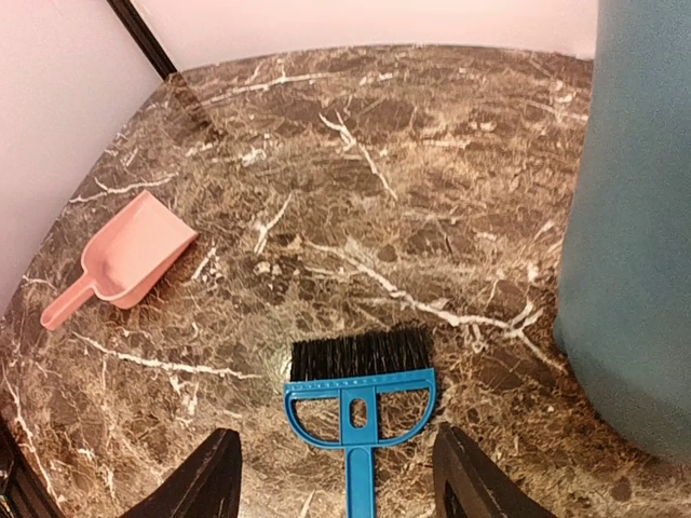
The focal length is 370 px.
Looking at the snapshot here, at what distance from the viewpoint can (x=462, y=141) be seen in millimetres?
329

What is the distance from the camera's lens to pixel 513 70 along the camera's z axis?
0.365m

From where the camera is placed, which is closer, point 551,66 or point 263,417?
point 263,417

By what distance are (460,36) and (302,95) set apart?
0.240 m

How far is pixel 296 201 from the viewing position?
353mm

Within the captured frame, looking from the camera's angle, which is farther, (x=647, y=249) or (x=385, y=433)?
(x=385, y=433)

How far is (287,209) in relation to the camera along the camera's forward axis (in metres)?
0.352

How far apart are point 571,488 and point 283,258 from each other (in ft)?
0.938

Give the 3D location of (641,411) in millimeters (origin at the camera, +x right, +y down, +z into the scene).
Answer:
(130, 64, 110)

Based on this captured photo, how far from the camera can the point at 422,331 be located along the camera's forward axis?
0.826ft

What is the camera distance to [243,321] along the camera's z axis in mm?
303

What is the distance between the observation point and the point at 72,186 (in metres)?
0.590

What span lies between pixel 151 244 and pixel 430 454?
358mm

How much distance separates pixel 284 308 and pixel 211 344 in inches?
2.91

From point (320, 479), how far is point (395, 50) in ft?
1.646

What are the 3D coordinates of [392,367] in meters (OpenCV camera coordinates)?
(0.039, 0.074, 0.245)

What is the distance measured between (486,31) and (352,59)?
19.2 cm

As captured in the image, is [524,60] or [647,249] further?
[524,60]

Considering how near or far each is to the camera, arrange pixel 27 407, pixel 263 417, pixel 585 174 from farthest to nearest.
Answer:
1. pixel 27 407
2. pixel 263 417
3. pixel 585 174

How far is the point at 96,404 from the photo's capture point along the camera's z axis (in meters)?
0.305

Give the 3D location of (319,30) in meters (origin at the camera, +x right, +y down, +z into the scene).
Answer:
(-0.026, -0.362, 0.509)

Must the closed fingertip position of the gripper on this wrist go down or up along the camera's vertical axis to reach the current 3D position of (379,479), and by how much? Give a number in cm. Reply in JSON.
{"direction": "down", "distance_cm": 9.0}

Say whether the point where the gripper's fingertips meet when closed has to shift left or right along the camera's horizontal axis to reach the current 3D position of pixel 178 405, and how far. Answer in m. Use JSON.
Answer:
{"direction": "left", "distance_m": 0.133}

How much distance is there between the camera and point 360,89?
42.1 centimetres

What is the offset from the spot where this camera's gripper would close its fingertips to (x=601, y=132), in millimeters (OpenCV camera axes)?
(91, -96, 6)

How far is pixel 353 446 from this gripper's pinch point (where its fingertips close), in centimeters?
14.8

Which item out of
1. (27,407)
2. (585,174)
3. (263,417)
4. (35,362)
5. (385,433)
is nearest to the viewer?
(585,174)
